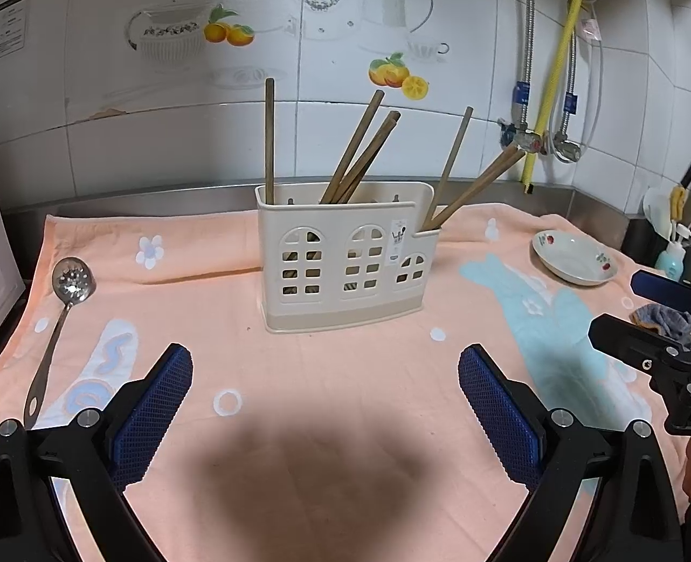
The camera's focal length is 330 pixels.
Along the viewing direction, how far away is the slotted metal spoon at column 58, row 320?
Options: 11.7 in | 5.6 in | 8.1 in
11.7 in

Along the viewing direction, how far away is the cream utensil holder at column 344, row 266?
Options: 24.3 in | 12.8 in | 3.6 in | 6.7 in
12.8 in

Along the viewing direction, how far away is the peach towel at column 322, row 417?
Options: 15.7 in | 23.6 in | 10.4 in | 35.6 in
10.4 in

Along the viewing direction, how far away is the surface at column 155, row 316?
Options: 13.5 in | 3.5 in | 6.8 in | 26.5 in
13.5 in

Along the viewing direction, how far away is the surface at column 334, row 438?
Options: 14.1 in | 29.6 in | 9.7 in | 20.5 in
9.7 in

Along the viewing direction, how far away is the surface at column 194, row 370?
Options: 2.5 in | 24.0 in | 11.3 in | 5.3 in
11.3 in

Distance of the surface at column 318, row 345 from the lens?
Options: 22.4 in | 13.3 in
13.3 in

